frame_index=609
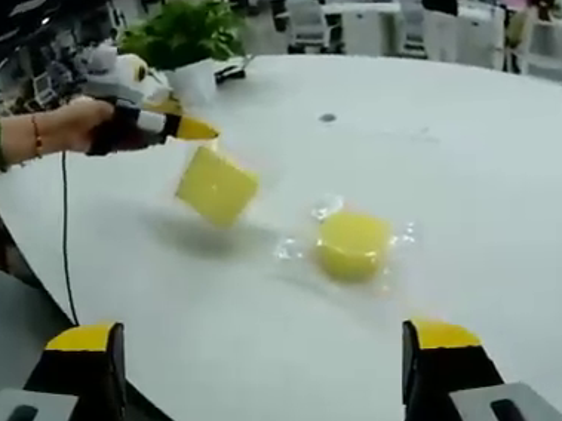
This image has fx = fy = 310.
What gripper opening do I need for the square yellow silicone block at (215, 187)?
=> About 9.2 cm.
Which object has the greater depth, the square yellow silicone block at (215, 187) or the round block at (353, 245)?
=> The square yellow silicone block.
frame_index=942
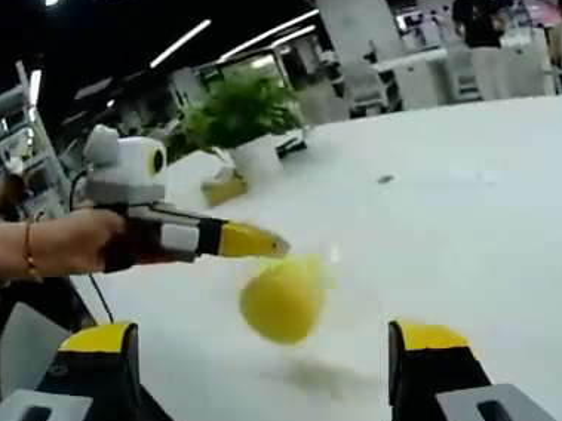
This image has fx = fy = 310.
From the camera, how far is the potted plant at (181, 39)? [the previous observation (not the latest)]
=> About 75.4 cm.
